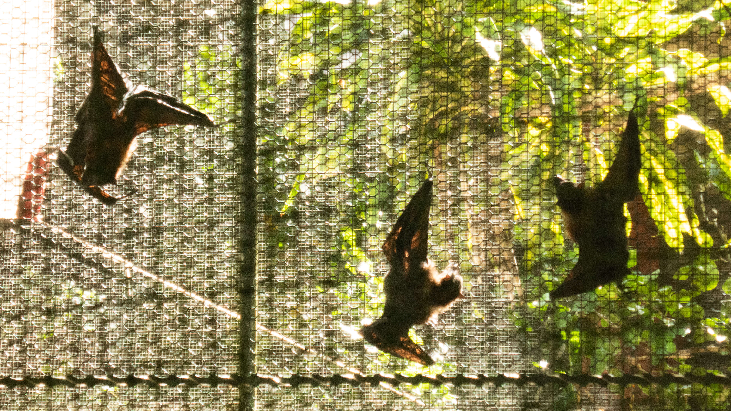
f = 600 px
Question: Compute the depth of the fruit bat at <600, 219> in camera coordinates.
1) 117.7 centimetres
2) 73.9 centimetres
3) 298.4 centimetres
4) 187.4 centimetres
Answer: 2

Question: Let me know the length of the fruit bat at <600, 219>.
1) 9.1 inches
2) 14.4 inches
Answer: 1

